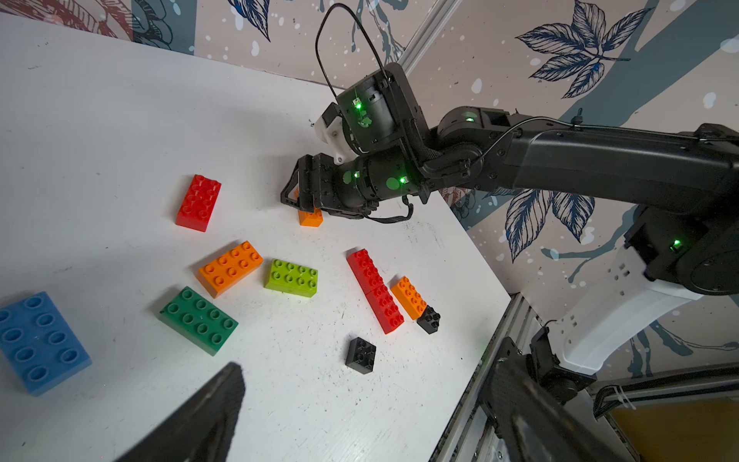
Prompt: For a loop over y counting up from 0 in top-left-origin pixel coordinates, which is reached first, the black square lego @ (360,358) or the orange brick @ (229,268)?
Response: the orange brick

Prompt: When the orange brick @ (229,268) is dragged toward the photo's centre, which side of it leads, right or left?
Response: right

